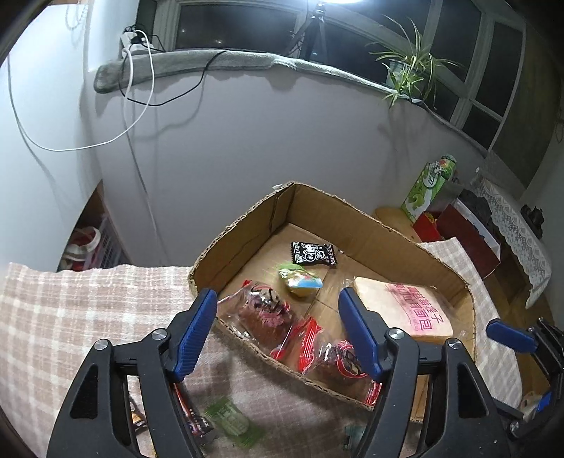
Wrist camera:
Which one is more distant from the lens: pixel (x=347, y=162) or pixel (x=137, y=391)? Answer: Pixel (x=347, y=162)
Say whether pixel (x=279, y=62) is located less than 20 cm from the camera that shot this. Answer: No
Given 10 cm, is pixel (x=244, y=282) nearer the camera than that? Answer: No
